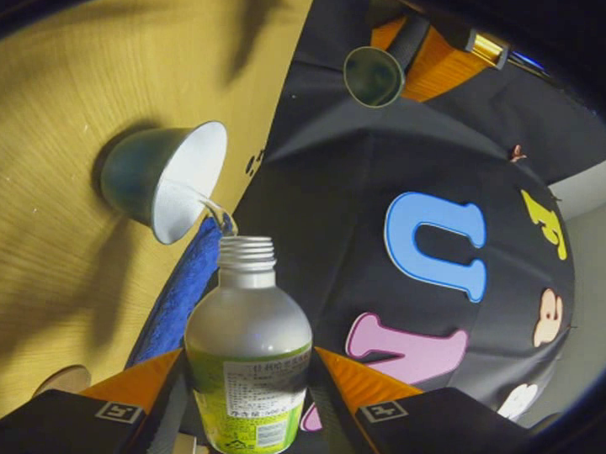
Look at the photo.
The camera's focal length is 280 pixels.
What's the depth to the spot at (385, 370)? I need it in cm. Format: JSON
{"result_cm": 44.1}
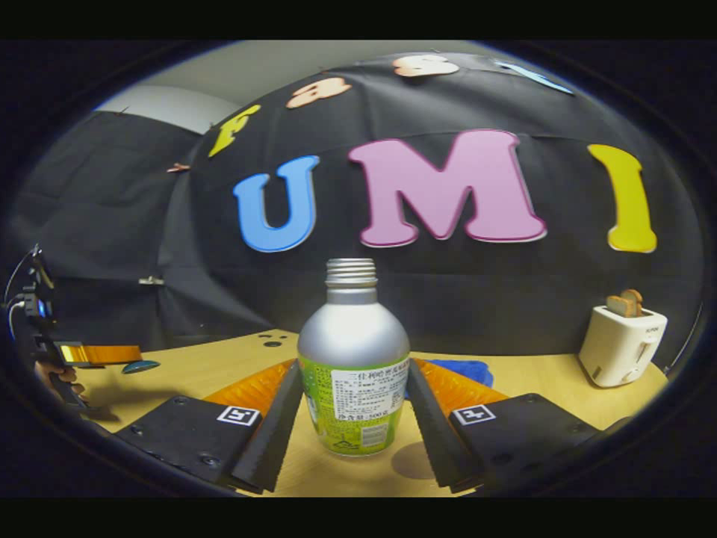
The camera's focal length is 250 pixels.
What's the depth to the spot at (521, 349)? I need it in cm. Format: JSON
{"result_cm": 41.1}
